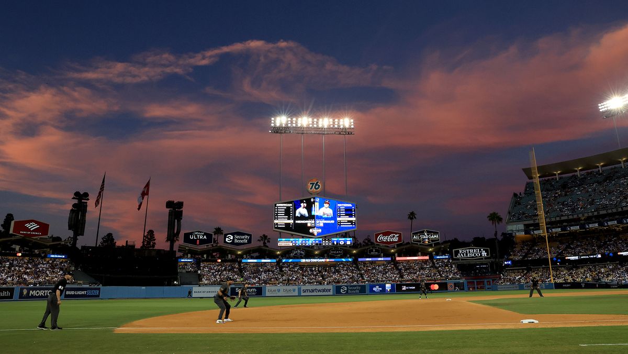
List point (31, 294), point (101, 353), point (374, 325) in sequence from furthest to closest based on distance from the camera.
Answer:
point (31, 294)
point (374, 325)
point (101, 353)

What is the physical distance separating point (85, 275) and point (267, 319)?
56.6m

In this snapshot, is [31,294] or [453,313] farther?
[31,294]

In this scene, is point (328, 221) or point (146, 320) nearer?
point (146, 320)

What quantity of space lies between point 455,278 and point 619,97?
4280cm

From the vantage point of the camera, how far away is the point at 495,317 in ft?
63.4

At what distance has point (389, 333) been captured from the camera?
1359 cm

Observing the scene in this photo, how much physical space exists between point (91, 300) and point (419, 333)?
3998cm

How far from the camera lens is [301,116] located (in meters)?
67.1

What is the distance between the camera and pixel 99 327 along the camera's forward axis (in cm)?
1655

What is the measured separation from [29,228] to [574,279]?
9290 cm

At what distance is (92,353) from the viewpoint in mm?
9828

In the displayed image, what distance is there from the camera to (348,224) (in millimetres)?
62875

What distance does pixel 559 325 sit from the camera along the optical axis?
14.3 meters

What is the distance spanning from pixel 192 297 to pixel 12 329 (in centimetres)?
3528

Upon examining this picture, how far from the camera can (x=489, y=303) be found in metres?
29.7

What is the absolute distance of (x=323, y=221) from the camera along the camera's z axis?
62.3 meters

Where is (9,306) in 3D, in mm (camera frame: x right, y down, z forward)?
(-23999, 10173, 31312)

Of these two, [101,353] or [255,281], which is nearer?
[101,353]

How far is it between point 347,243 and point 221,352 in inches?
2244

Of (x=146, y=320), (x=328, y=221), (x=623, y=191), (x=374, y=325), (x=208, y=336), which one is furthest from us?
(x=623, y=191)

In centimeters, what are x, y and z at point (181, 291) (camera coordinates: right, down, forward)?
(-1657, 1434, 4978)

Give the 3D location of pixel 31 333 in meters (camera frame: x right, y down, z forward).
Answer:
(-9.67, 5.36, 13.58)
